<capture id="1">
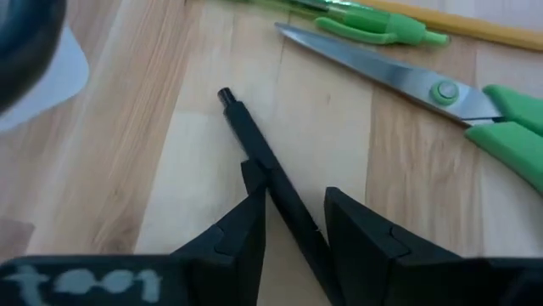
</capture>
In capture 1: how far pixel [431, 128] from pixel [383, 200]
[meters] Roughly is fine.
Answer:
0.03
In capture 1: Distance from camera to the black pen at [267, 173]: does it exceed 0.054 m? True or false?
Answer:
true
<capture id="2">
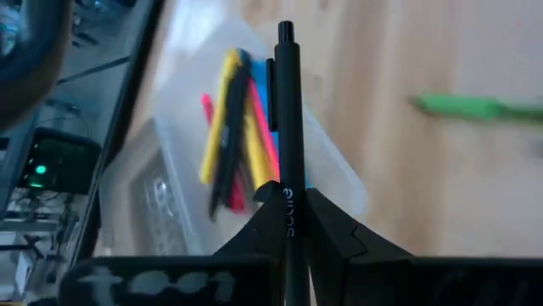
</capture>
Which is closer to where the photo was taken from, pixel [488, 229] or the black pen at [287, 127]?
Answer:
black pen at [287, 127]
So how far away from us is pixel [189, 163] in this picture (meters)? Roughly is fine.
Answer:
0.26
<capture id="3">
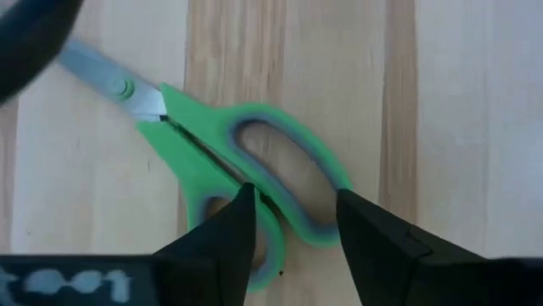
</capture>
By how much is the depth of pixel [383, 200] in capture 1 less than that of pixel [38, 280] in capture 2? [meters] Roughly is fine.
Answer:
2.30
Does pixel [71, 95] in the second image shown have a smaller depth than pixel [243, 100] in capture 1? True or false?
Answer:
false
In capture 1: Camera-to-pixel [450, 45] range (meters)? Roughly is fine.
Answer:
0.11
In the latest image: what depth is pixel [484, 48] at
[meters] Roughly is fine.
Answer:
0.11
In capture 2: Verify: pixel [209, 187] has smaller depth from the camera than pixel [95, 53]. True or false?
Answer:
true
